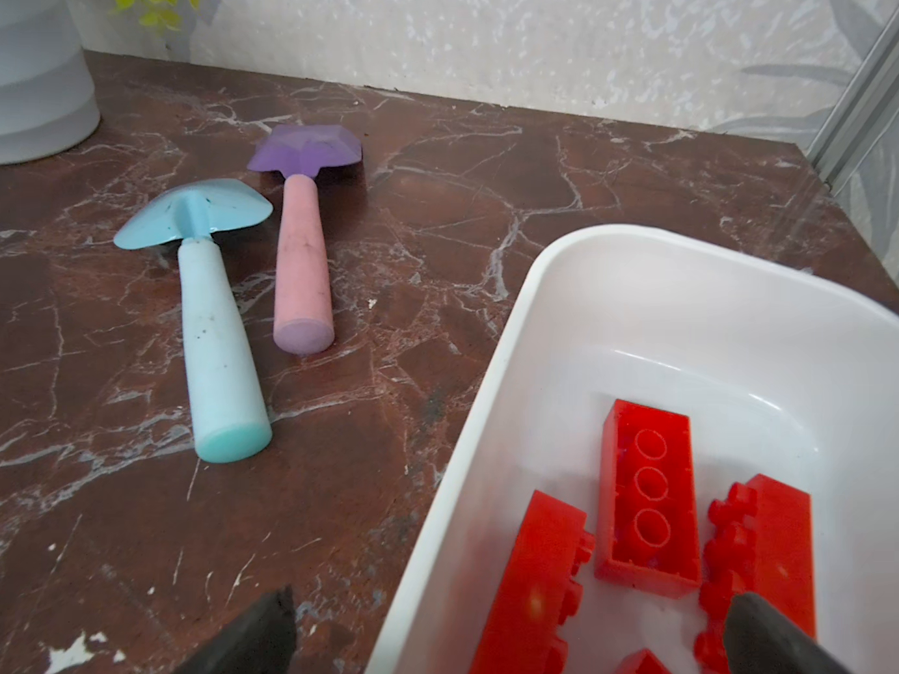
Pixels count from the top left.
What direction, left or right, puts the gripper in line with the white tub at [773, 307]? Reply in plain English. Horizontally, the white tub at [773, 307] is offset from the gripper to the right.
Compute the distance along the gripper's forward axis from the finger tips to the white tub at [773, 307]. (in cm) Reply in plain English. To be level with the white tub at [773, 307], the gripper must still advance 11.9 cm.
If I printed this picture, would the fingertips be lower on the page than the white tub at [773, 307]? Yes.
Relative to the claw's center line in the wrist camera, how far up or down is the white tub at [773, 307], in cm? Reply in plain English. In the wrist camera image, the vertical offset of the white tub at [773, 307] from the gripper's pointing line is 2.1 cm up.
